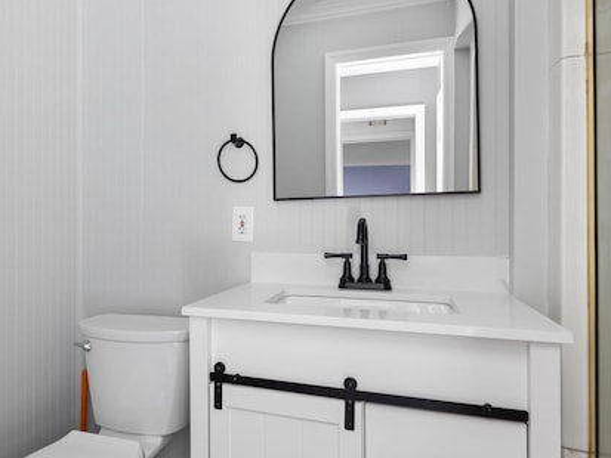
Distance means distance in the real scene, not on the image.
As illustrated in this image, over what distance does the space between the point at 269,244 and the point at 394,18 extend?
845 millimetres

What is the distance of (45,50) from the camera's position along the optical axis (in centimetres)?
157

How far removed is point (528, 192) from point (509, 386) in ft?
2.00

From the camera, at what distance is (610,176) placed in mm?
1112

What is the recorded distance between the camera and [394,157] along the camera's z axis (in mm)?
1474

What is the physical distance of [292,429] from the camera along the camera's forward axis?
108 cm

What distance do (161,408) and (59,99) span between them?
1235mm

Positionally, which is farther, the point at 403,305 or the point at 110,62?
the point at 110,62

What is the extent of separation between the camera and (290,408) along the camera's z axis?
3.54 feet

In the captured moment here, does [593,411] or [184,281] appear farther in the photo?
[184,281]

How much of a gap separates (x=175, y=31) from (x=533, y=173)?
4.34 ft

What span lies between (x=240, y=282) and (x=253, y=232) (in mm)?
191

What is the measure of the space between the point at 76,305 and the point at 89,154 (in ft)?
2.08

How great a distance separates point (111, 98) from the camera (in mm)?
1737

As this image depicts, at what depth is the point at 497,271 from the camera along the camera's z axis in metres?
1.42

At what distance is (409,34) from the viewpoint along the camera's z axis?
1482 mm

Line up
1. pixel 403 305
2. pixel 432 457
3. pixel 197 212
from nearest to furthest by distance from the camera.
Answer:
pixel 432 457, pixel 403 305, pixel 197 212

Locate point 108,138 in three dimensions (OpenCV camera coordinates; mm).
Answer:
(-809, -374, 1739)

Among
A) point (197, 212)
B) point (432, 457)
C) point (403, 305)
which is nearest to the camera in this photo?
point (432, 457)

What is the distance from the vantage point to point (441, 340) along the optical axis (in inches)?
40.2

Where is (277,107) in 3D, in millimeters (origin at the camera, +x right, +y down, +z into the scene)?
(-105, -427, 1565)

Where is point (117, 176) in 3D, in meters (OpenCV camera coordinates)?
(-0.77, -0.21, 1.73)

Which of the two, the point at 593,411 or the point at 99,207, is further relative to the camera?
the point at 99,207
